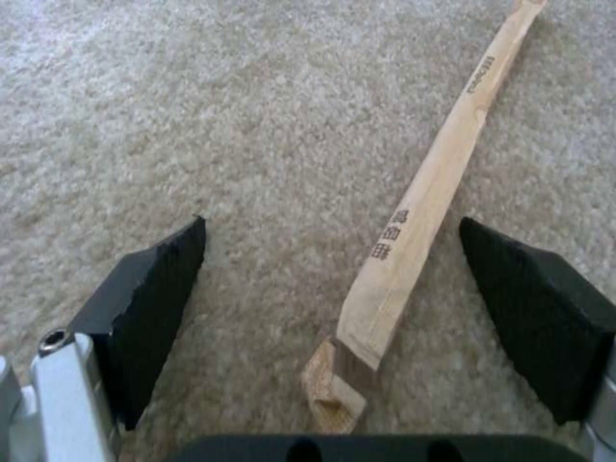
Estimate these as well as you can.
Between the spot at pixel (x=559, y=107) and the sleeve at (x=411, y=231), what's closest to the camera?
The sleeve at (x=411, y=231)
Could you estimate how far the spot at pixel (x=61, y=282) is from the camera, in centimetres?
11.8 cm
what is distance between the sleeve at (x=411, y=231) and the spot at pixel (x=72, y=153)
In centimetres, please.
16.6 cm
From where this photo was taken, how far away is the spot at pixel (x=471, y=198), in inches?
5.3 in
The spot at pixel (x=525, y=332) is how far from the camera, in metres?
0.090 m
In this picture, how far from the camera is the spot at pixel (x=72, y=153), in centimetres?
15.7 cm
